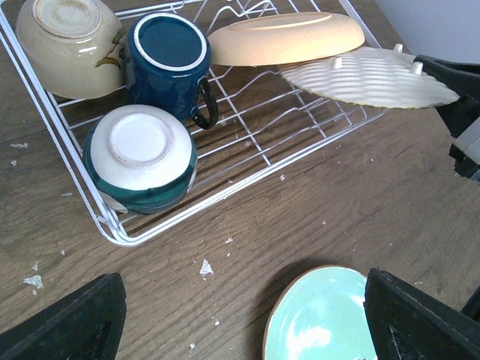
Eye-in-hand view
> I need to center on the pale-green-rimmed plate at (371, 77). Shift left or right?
right
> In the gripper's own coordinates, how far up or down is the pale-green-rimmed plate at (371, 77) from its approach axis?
up 48 mm
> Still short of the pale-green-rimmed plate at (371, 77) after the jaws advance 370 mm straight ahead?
no
